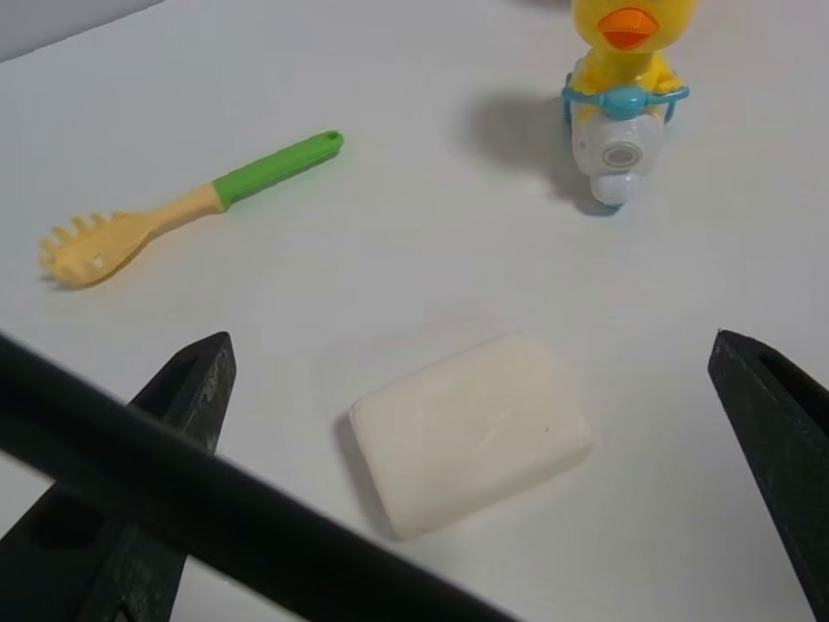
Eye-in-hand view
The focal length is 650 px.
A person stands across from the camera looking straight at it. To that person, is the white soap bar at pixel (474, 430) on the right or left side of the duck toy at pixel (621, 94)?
Right.
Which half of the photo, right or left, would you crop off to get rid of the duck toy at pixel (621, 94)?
Right.
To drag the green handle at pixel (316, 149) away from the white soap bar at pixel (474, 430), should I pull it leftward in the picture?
Yes.
